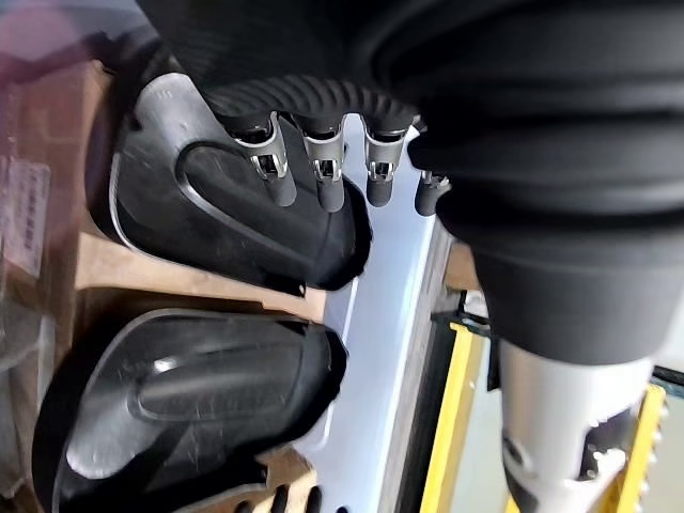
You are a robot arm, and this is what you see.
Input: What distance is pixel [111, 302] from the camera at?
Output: about 22.6cm
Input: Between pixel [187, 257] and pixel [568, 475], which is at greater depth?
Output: pixel [187, 257]
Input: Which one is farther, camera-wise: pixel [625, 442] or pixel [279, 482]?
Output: pixel [279, 482]
